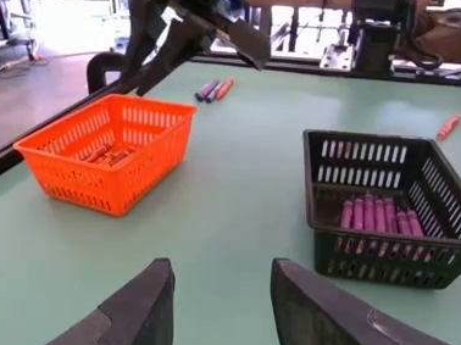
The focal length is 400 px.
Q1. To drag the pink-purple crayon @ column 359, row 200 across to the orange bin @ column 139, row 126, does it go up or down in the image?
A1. up

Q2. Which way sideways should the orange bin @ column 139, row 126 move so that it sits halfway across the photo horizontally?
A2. right

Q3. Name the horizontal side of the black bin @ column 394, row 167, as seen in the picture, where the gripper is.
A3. left

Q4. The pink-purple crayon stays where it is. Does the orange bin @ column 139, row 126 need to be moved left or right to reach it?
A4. right

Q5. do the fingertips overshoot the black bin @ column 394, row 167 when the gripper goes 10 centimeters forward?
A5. no

